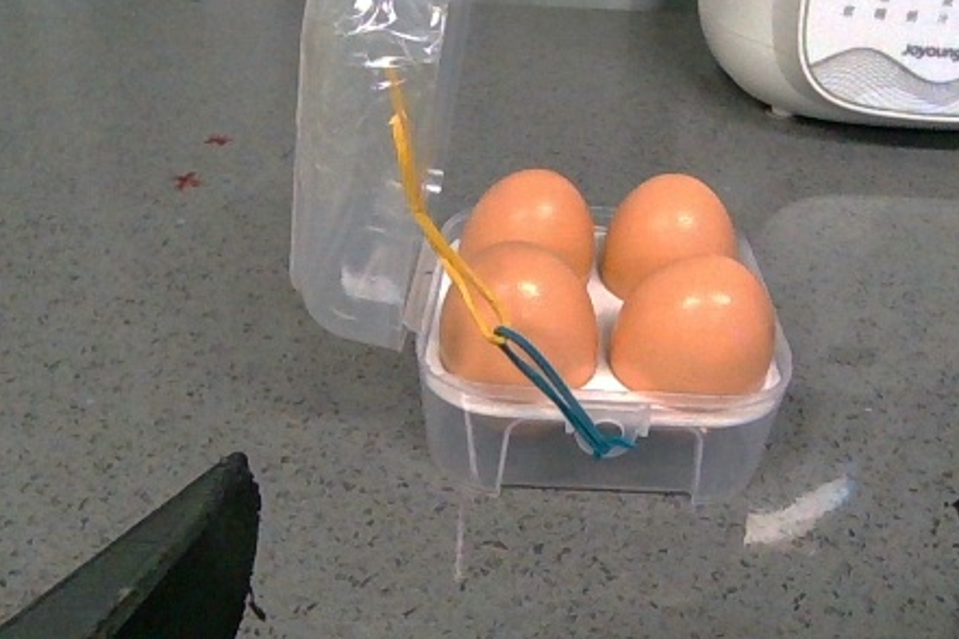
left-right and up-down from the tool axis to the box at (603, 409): Right: 8 mm, then down: 59 mm.
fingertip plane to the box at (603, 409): 94 mm.
